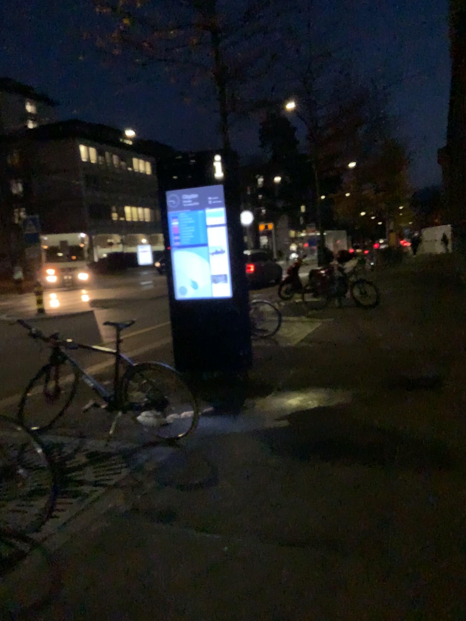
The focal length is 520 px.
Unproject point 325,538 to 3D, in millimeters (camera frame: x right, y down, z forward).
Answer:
(470, 1184, 2623)

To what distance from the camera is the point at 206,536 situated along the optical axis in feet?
8.84

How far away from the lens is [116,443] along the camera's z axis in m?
4.03

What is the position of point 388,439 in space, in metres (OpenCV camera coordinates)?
(1.17, 1.01, 3.90)

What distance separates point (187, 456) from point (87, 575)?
138cm

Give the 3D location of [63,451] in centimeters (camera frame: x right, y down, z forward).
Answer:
(-127, 111, 391)

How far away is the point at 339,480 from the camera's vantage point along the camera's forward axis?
3.26 m

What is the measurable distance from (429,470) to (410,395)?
62.9 inches

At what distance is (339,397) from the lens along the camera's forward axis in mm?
4949

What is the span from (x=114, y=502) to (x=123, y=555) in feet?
1.91

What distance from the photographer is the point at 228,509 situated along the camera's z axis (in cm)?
296

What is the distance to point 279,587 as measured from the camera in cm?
227

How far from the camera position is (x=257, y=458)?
3.66 meters

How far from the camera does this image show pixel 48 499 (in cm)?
318

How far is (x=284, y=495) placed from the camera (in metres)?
3.11
